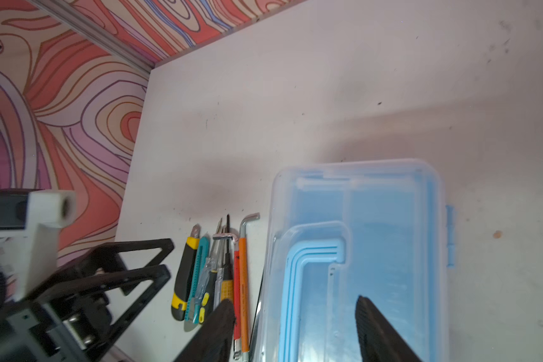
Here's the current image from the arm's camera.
Q1. How far do I need to slide sideways to line up with the yellow-black utility knife near (x=188, y=258), in centimeters?
A1. Left 19.6 cm

Q2. Forward gap along the approach axis between gripper tips and the yellow-black utility knife near (x=188, y=258), in centimeters?
A2. 25.3 cm

